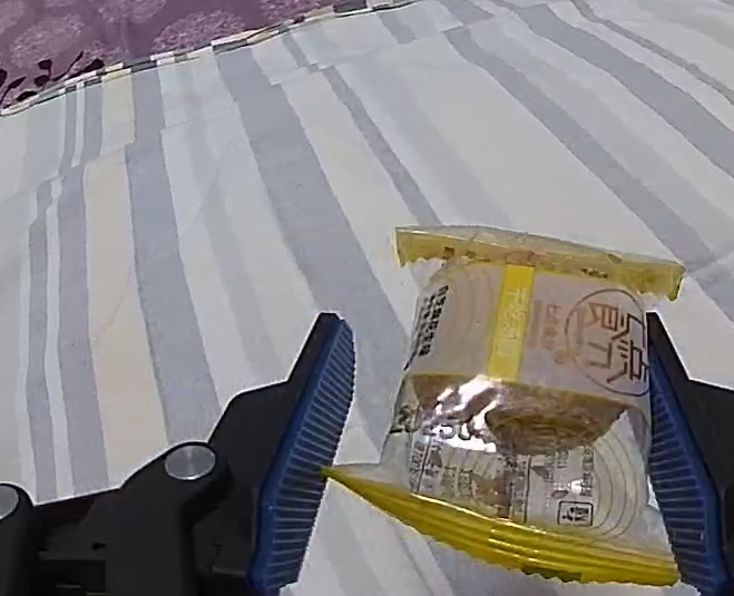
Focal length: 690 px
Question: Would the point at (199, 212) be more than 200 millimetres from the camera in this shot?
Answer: yep

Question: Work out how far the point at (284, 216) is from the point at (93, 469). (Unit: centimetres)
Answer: It's about 17.0 centimetres.

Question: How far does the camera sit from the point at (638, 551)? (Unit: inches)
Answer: Around 3.6 inches.

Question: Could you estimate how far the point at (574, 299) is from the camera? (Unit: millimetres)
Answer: The point at (574, 299) sits about 106 millimetres away.

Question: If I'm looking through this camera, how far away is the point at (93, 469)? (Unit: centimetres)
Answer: Roughly 28.5 centimetres.

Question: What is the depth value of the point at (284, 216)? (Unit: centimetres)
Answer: The point at (284, 216) sits about 37.1 centimetres away.

